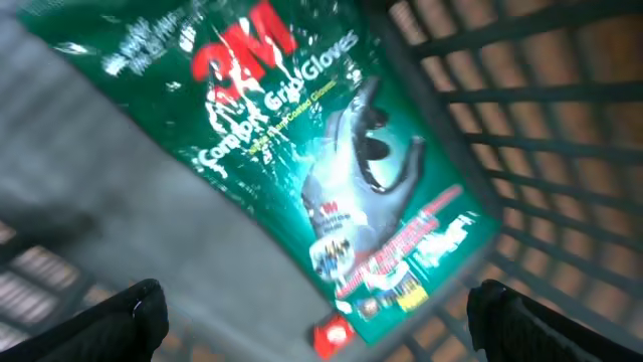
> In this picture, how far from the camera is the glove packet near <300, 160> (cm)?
21.6 cm from the camera.
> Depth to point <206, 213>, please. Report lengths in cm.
Estimated at 21.3 cm.
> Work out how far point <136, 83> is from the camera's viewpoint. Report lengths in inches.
It's roughly 7.2 in from the lens.
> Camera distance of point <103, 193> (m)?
Somewhere near 0.194 m.
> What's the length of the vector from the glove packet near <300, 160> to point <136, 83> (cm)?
It comes to 10.5 cm.
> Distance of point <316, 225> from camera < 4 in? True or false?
False
